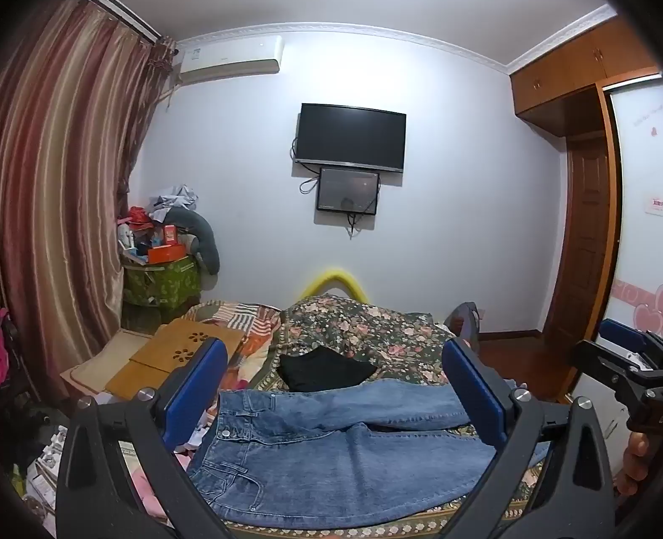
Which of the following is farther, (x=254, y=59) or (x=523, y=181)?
(x=523, y=181)

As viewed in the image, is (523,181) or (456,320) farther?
(523,181)

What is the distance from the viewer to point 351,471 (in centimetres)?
31.2

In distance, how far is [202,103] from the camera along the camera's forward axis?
5.120 feet

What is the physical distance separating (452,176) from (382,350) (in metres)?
1.472

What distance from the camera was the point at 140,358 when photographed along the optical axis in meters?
0.652

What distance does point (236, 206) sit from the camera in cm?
175.0

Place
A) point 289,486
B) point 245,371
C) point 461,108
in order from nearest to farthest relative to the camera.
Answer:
1. point 289,486
2. point 245,371
3. point 461,108

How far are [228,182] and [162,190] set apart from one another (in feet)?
1.885

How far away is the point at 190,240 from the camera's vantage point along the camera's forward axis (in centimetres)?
158.4

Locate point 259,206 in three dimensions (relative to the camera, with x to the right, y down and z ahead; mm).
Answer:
(-515, -449, 1754)

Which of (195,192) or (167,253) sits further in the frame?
(195,192)

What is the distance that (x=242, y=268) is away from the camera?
1851mm

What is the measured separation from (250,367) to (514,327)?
2.388 metres

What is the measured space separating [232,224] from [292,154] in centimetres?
66.3

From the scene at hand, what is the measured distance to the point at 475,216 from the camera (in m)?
1.756

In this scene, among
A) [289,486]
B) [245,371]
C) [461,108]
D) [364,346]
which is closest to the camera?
[289,486]

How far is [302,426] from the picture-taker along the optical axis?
0.440 m

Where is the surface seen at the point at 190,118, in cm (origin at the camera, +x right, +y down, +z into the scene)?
(-114.0, -121.1, 158.2)

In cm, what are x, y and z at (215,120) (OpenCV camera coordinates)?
(-89.9, -113.7, 159.9)

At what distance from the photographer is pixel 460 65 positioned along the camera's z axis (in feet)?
4.761

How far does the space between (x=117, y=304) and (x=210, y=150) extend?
1.292 m

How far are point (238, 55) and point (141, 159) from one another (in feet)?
3.883
